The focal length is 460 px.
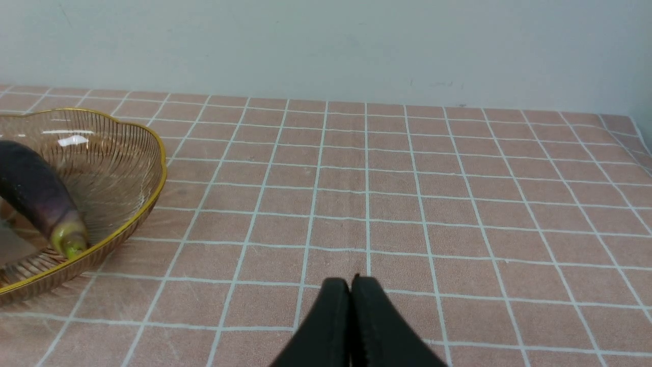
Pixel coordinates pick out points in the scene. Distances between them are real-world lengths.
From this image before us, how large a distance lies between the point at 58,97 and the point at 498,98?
585mm

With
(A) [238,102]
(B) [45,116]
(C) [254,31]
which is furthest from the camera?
(A) [238,102]

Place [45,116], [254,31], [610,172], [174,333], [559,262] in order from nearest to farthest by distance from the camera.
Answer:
1. [174,333]
2. [559,262]
3. [45,116]
4. [610,172]
5. [254,31]

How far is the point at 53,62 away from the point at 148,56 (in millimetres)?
130

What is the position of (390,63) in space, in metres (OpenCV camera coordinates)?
(0.072, -0.167, 0.602)

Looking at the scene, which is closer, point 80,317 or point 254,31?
point 80,317

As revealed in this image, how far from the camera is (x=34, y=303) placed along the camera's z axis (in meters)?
0.349

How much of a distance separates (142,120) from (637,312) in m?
0.551

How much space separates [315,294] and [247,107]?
1.091 ft

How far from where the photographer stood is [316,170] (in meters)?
0.504

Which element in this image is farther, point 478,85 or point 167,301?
point 478,85

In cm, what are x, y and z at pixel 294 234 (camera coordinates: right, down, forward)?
(-3.8, 3.9, 42.1)

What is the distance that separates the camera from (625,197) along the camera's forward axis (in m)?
0.488

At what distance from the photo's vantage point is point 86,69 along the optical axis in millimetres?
616

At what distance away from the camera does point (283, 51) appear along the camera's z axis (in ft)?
1.948

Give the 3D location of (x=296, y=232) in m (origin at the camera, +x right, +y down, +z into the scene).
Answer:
(-0.036, 0.037, 0.422)

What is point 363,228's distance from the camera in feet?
1.415

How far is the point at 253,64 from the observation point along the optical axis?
23.92 inches

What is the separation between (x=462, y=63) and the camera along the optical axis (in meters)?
0.599

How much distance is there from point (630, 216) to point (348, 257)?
291 millimetres

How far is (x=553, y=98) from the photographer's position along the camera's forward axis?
0.630m

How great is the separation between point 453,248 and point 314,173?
0.170 m

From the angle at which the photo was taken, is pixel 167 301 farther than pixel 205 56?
No
